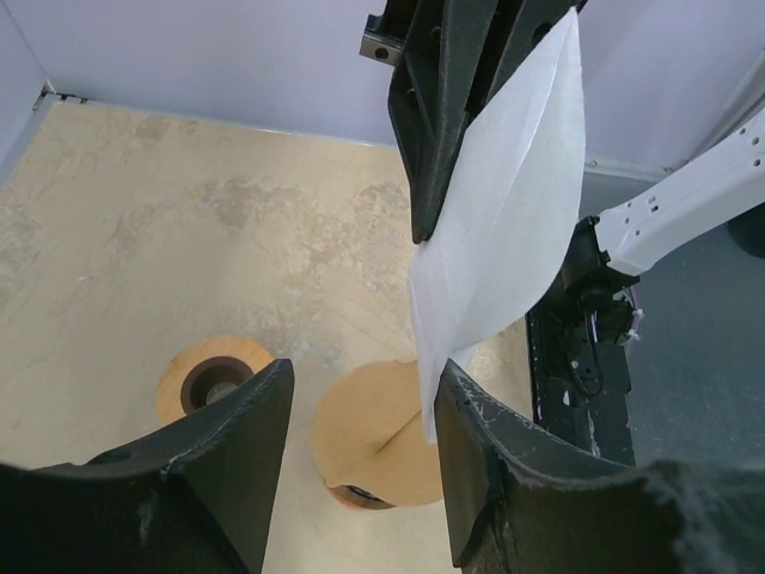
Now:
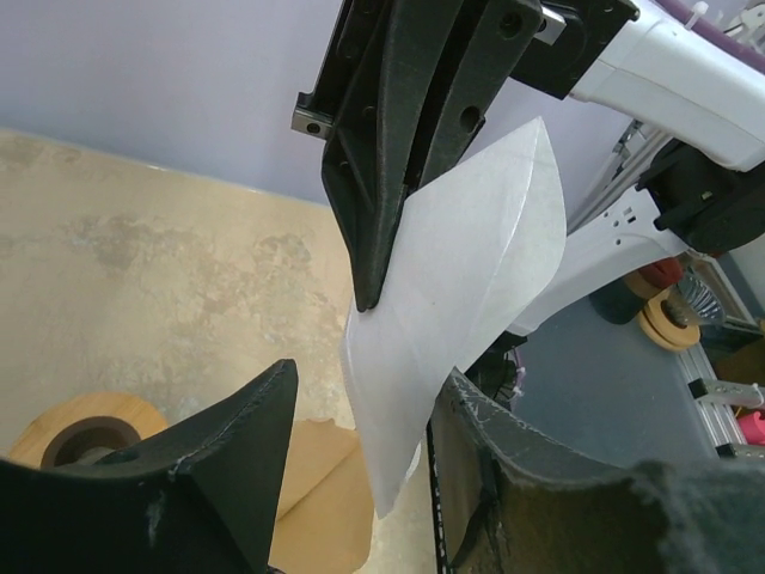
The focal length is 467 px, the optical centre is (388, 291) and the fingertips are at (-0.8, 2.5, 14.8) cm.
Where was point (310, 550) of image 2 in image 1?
[403, 479]
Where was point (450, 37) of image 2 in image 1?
out of view
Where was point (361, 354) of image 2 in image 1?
[418, 290]
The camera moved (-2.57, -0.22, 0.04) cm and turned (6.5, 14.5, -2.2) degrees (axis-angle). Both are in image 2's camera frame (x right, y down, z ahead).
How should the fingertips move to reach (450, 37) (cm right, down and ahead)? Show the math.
Same point in image 1: out of view, so can't triangulate
Depth by eye: about 16.1 cm
Right of the camera = (x - centre x) * depth / focal length = (450 - 388) * 16.1 / 467 = 2.1 cm
Down from the camera = (y - centre y) * depth / focal length = (37 - 291) * 16.1 / 467 = -8.8 cm
From the fingertips = (right, down, depth) - fingertips = (2.1, -8.8, 16.1) - (-0.8, 2.5, 14.8) = (2.9, -11.3, 1.3) cm
Between the fingers? no
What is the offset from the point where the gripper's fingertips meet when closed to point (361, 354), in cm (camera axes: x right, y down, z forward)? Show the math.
Same point in image 1: (418, 290)
Lens distortion: small
With the camera's turn undone = (418, 290) rotated by (-6.5, -14.5, 2.2) degrees = (297, 343)
Parallax in x = 297 - 361 = -64 px
Pixels from centre = 297 - 388 = -91 px
Depth = (focal length * move right - pixels from centre * move ahead) / parallax = (467 * (-2.57) - (-91) * 0.04) / (-64) = (-1200.19 - (-3.64)) / (-64) = -1196.55 / (-64) = 18.7 cm
Right of the camera = (x - centre x) * depth / focal length = (361 - 388) * 18.7 / 467 = -1.1 cm
Down from the camera = (y - centre y) * depth / focal length = (354 - 291) * 18.7 / 467 = 2.5 cm
From the fingertips = (right, down, depth) - fingertips = (-1.1, 2.5, 18.7) - (-0.8, 2.5, 14.8) = (-0.3, 0.0, 3.9) cm
Between the fingers? no
